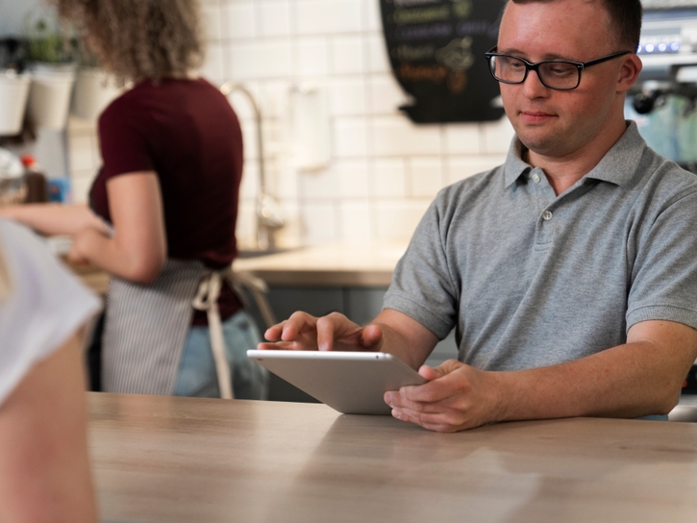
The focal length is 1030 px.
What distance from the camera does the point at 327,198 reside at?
362cm

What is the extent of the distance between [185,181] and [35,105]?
1.31 m

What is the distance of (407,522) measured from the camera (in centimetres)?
99

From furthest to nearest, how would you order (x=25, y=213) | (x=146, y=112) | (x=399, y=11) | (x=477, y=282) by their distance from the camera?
(x=399, y=11)
(x=25, y=213)
(x=146, y=112)
(x=477, y=282)

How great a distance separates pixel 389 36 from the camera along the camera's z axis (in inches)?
134

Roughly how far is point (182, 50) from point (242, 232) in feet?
5.50

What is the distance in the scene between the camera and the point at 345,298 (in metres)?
2.92

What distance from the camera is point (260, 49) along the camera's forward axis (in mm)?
3664

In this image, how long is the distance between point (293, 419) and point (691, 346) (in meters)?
0.57

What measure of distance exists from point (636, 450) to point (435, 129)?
7.54 feet

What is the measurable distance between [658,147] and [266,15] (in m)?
1.50

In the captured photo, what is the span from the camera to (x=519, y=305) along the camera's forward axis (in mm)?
1599

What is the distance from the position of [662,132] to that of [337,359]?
6.20 feet

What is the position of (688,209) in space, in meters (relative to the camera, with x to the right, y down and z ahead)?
(0.50, -0.08, 1.52)

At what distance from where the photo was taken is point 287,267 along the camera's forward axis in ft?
9.71

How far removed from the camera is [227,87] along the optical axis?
3539 millimetres

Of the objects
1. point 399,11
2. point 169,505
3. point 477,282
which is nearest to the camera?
point 169,505

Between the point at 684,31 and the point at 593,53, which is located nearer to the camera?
the point at 593,53

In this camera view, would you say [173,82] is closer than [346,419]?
No

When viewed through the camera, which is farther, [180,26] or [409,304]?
[180,26]

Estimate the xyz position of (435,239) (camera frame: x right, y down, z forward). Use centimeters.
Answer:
(14, -4, 173)

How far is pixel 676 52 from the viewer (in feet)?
8.82

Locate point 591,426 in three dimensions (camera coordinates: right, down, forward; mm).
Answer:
(309, 209, 1313)
